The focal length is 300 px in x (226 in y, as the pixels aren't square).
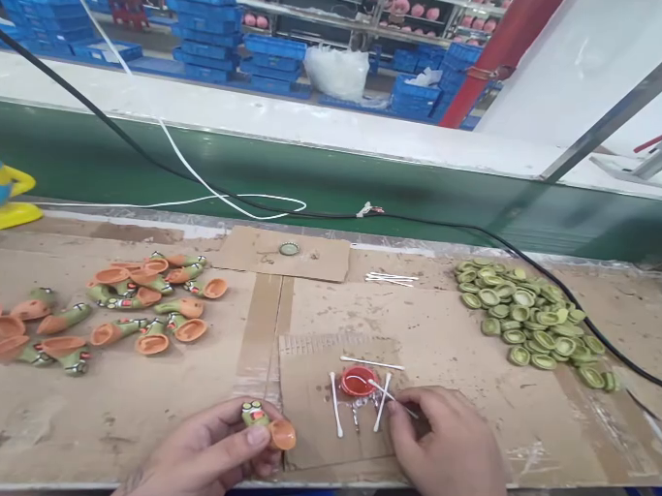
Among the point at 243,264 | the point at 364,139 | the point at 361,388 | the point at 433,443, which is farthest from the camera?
the point at 364,139

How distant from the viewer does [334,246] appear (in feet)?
1.581

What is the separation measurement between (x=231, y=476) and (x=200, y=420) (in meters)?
0.069

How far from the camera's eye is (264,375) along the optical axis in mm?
322

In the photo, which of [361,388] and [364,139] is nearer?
[361,388]

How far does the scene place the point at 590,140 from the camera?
0.838 meters

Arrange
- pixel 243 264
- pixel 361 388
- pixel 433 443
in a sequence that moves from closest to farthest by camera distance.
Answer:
pixel 433 443 < pixel 361 388 < pixel 243 264

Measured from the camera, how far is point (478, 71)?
157.3 cm

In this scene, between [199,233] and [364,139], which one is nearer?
[199,233]

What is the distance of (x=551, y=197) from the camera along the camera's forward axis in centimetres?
97.8

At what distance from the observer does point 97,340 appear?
1.000 ft

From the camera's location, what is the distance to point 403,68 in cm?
469.7

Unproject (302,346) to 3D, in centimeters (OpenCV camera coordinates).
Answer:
(-3.5, 15.7, 35.5)

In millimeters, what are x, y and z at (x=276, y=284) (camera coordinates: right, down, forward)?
(-79, 69, 424)

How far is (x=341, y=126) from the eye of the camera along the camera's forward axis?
0.955 m

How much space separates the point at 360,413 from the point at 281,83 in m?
3.572

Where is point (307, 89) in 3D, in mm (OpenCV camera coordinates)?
(-237, -2039, 3097)

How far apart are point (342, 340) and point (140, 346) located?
0.228 m

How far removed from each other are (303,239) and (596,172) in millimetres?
1123

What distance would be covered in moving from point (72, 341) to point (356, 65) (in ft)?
11.893

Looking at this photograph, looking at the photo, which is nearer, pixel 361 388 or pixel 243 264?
pixel 361 388

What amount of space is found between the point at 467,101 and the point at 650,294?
1.589 meters

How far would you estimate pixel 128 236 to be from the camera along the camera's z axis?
444 millimetres
